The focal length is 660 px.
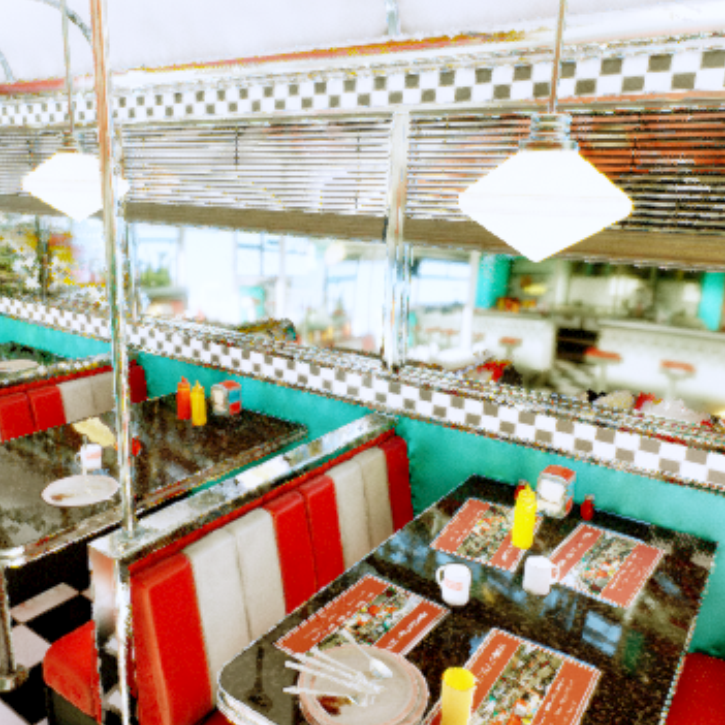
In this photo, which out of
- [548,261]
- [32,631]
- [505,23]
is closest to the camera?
[505,23]

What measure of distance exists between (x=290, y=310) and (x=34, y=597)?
207 centimetres

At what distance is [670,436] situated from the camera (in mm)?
2585

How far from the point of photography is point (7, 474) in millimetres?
2869

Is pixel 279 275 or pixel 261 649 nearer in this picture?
pixel 261 649

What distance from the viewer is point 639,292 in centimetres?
260

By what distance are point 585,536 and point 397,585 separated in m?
0.84

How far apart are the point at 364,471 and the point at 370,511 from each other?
0.19 metres

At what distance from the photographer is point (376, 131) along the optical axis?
302 centimetres

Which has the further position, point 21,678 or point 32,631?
point 32,631

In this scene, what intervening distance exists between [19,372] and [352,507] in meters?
2.20

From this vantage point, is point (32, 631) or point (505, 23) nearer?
point (505, 23)

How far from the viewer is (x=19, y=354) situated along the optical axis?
4841mm

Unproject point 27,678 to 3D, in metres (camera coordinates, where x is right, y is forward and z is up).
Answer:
(-1.52, 2.91, -1.43)

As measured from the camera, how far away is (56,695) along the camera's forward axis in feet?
8.13

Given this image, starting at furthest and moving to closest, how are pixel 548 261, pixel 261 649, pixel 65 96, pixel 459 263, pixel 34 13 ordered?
pixel 65 96, pixel 34 13, pixel 459 263, pixel 548 261, pixel 261 649

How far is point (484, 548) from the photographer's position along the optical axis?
2.45 m

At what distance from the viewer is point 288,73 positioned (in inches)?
123

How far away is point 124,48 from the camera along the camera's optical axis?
12.2ft

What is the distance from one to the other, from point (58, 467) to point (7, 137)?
3064mm

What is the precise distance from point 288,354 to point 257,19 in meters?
1.65

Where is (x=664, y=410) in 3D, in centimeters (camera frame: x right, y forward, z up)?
(118, 263, -19)

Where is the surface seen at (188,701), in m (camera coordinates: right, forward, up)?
(-0.57, 2.12, -1.11)
